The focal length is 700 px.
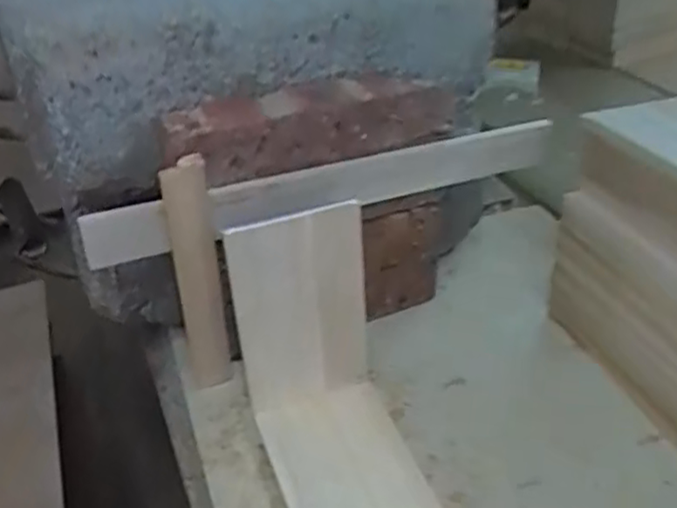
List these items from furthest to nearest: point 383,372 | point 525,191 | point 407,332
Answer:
point 525,191 > point 407,332 > point 383,372

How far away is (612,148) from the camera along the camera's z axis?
1.491 ft

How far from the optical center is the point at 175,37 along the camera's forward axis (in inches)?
17.65

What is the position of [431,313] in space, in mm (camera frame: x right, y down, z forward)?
(82, 53, 614)

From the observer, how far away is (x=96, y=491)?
4.159 feet

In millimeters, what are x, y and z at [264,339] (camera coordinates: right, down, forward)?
(-50, 57, 469)

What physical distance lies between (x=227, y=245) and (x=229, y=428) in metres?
0.143

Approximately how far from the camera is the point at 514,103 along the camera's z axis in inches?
40.41

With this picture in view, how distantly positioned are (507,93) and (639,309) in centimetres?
56.1

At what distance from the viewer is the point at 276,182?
0.475m

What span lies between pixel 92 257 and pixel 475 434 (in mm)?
287

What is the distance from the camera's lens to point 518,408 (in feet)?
1.679

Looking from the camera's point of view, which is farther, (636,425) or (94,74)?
(636,425)

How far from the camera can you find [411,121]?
0.506 meters

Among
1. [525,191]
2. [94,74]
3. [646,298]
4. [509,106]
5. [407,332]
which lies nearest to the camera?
[94,74]

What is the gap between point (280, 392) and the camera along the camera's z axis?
0.488 m

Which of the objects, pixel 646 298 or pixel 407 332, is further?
pixel 407 332

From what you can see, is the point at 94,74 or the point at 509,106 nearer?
the point at 94,74

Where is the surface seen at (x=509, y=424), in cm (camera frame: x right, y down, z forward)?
(12.3, 12.3, 50.0)

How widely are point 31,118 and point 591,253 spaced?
0.396m

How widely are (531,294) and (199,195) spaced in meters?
0.299

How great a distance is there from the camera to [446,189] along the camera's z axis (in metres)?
0.538

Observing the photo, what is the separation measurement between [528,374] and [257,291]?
0.781 feet
